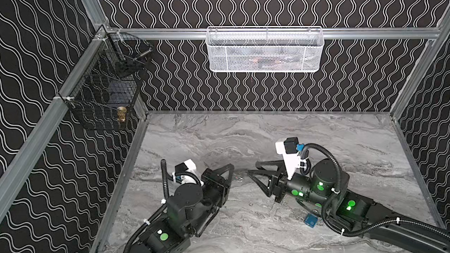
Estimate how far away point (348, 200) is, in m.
0.578
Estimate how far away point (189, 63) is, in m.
1.071
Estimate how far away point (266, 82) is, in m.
1.140
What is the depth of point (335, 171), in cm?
48.3
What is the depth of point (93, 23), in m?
0.897
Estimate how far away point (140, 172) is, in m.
1.023
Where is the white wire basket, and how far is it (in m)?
(263, 49), 0.615 m
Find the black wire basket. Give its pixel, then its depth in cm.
(103, 95), 94.3 cm
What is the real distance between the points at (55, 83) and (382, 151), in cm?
115.0
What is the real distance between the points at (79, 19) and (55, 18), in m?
0.113
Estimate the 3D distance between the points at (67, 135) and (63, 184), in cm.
14.5
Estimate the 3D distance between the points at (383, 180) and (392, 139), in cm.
22.8
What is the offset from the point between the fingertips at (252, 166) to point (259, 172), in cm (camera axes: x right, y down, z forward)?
1.8, 0.8, -4.1
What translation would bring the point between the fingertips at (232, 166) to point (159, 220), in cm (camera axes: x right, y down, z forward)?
-14.3, 10.2, -15.0
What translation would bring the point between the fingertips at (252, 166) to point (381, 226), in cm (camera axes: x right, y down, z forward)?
24.9, 9.9, -16.1
